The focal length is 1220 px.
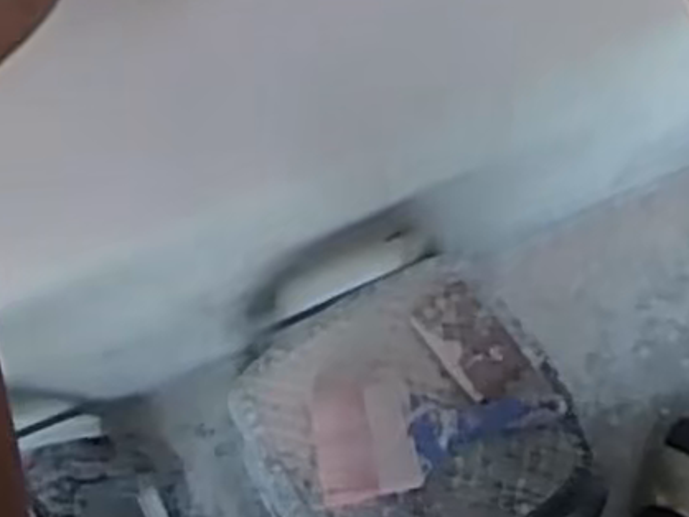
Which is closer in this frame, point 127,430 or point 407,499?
point 407,499

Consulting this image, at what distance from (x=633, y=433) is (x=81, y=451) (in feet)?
2.326

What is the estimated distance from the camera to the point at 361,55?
1135 millimetres

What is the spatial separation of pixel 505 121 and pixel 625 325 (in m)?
0.532

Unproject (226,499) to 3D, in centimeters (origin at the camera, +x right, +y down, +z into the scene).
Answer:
(-15.7, 32.1, 160.0)

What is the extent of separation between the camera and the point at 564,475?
110.0 cm

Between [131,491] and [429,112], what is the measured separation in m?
0.629

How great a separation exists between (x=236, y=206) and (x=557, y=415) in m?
0.370

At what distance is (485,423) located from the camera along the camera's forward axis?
1.121m

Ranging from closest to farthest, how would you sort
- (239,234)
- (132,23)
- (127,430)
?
(132,23) < (239,234) < (127,430)

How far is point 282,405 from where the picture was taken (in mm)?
1136

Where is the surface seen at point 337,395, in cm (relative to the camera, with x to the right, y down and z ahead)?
(-0.7, 12.7, 111.8)

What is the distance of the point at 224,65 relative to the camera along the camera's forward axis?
1.136 meters

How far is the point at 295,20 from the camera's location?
1.120m

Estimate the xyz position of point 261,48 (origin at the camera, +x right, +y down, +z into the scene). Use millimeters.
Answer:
(-76, -192, 1135)

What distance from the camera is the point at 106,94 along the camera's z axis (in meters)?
1.128

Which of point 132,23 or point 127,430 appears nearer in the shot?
point 132,23

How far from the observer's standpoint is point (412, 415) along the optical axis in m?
1.107

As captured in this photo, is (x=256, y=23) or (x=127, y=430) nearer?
(x=256, y=23)

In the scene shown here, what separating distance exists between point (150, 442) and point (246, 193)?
573 mm

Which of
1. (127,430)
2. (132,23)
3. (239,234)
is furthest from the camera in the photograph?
(127,430)

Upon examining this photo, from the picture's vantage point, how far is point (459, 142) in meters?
1.176

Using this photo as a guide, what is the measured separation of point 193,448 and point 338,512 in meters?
0.565
